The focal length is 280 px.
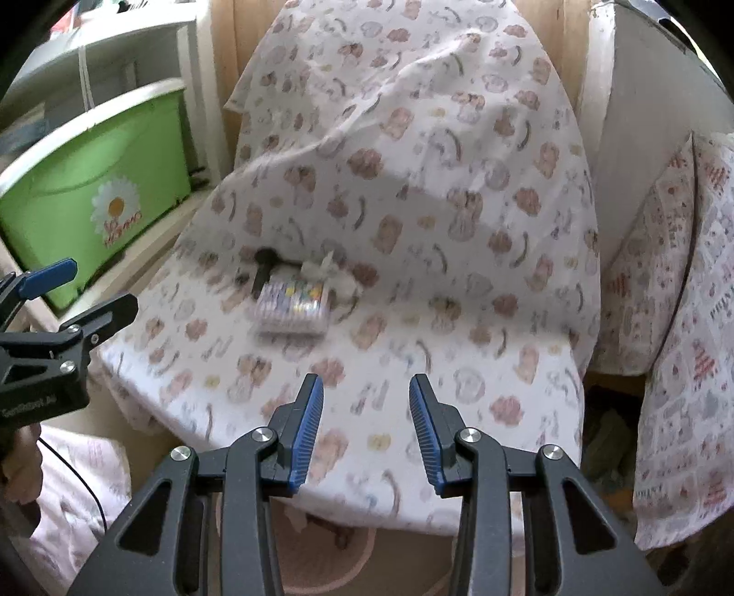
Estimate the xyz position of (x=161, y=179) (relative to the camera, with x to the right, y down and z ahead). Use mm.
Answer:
(-409, -257, 404)

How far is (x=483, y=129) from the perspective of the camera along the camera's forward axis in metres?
0.233

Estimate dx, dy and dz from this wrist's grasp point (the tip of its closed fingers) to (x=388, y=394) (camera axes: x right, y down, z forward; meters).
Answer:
(0.018, 0.038, 0.108)

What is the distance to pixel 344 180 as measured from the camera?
0.255 m

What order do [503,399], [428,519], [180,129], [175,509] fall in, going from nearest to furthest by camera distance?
[175,509] < [428,519] < [503,399] < [180,129]

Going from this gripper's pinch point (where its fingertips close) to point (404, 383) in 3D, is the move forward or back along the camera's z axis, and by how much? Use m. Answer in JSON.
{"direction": "forward", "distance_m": 0.115}

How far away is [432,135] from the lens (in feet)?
0.782

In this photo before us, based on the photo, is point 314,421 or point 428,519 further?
point 428,519

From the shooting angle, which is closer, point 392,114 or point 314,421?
point 314,421

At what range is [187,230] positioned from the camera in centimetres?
35.0

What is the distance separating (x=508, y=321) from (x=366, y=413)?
0.189 metres

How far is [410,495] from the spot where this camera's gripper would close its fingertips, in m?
0.118

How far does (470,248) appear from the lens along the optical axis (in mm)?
259

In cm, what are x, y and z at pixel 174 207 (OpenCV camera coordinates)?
(-41.5, -21.8, 47.5)

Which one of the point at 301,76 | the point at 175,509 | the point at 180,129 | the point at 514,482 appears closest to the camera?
the point at 175,509

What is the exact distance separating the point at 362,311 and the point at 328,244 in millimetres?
88

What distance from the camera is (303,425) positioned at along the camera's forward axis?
84 mm

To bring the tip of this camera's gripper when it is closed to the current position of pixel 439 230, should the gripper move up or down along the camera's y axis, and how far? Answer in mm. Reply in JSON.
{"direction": "up", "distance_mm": 112}

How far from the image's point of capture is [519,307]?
0.294m

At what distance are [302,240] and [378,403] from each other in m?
0.208

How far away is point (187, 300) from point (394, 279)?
0.270m

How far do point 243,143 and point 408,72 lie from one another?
0.335 meters

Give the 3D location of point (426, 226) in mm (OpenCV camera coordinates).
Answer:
(58, -80, 261)

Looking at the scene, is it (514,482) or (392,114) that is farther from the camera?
(392,114)

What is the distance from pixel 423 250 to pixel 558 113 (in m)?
0.245

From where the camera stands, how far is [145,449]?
42.7 centimetres

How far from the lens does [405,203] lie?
0.251m
